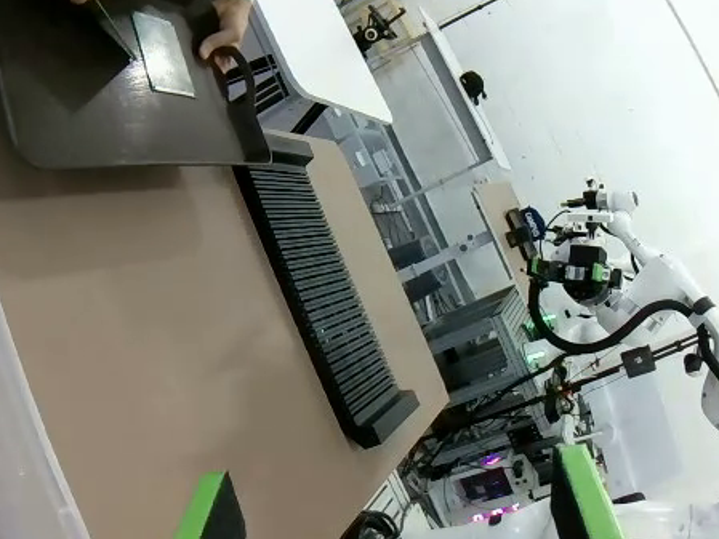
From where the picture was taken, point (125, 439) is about 47.9 centimeters away.
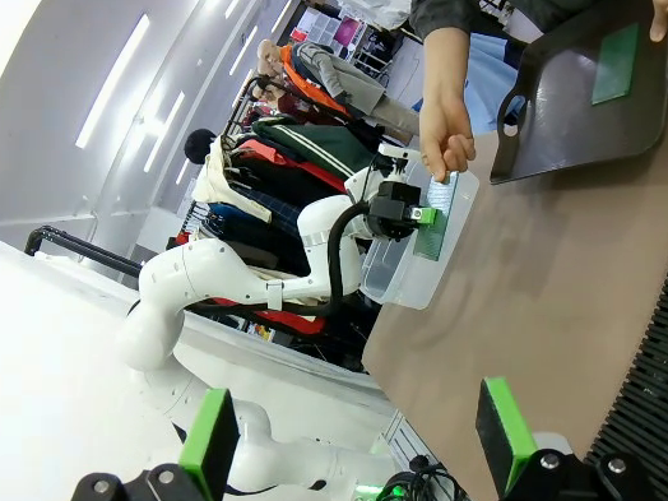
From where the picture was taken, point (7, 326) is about 149.8 centimeters away.
